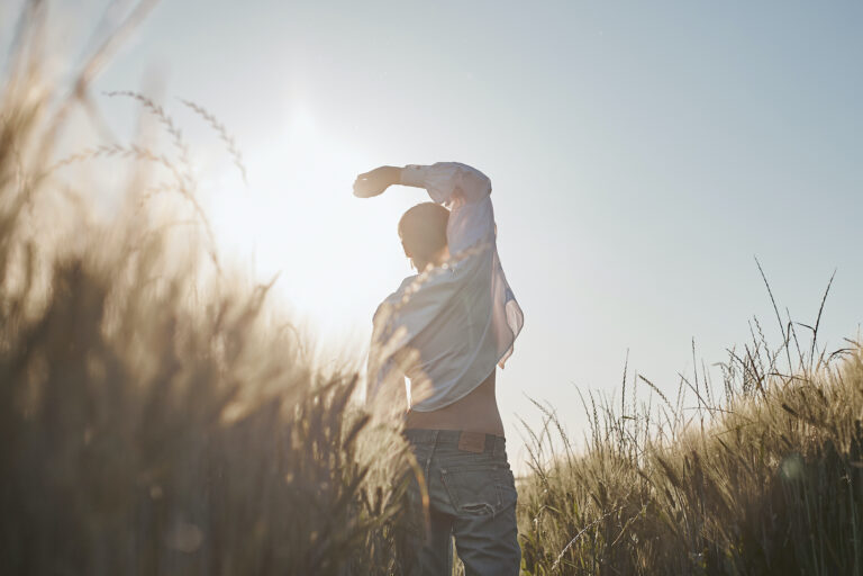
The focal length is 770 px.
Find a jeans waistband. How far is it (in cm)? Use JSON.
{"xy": [456, 439], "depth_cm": 237.9}
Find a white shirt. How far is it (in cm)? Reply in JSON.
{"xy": [448, 302], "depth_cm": 246.5}
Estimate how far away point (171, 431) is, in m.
1.28
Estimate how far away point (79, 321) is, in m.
1.25
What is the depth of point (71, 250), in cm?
128.5
